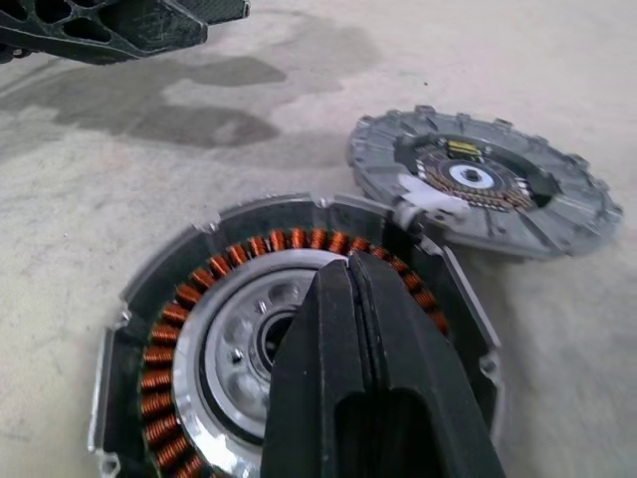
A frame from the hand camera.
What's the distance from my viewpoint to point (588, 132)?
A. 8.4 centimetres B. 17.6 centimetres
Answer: B
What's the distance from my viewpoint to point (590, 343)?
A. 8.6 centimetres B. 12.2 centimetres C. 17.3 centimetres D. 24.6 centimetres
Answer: B
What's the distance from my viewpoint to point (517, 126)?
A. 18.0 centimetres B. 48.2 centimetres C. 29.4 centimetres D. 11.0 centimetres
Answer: A
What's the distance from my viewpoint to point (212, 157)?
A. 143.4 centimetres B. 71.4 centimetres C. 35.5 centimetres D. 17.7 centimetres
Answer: D
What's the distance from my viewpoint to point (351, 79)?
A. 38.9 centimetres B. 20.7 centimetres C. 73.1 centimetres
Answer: B
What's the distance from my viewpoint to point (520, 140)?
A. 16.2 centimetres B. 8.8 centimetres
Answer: A
